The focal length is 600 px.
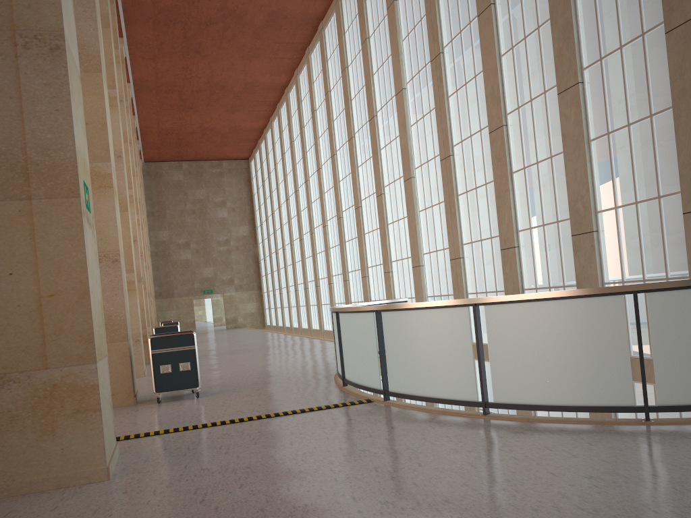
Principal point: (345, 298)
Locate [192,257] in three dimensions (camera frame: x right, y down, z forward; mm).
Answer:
(-15410, -4117, 60204)

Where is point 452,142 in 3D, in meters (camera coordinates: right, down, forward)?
(3.63, -5.29, 20.29)

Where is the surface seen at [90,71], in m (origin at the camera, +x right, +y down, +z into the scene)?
(-5.84, -5.17, 13.65)

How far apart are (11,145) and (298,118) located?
34972mm

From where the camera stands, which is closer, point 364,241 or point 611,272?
point 611,272

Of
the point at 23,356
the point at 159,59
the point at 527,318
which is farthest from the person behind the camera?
the point at 159,59

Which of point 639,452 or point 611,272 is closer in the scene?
point 639,452

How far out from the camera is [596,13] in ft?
43.9

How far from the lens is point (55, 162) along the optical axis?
733 centimetres

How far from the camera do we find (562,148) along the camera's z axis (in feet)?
49.1

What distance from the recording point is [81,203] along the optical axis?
24.3ft

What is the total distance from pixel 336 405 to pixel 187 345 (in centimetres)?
453

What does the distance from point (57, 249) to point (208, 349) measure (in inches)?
981

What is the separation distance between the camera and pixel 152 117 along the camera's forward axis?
151 feet

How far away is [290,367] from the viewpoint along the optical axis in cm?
1849

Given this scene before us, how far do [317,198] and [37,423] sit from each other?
3160 centimetres

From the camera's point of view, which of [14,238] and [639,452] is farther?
[14,238]

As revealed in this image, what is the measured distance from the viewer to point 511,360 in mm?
8539

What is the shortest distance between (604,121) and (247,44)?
1054 inches

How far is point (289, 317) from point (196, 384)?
35.5m

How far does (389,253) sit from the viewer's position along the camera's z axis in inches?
1050

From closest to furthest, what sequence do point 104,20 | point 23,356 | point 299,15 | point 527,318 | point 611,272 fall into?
point 23,356 < point 527,318 < point 611,272 < point 104,20 < point 299,15

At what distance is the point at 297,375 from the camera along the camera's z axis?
16234 millimetres
